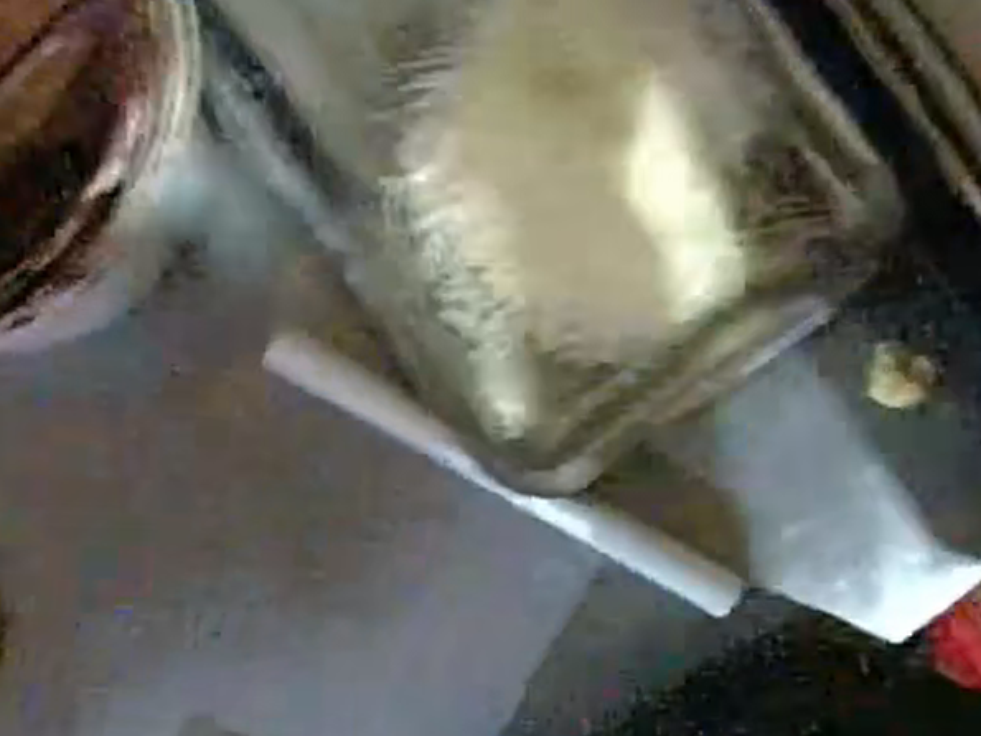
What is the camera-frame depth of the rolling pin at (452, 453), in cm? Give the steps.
Opposite edges: (271, 345), (738, 604)
True size across the line of sight: about 25.6 cm
Apparent size = sqrt((738 - 271)^2 + (604 - 345)^2) = 534 px
Focal length: about 1230 px
Distance = focal length * true size / apparent size = 1230 * 25.6 / 534 = 59.0 cm
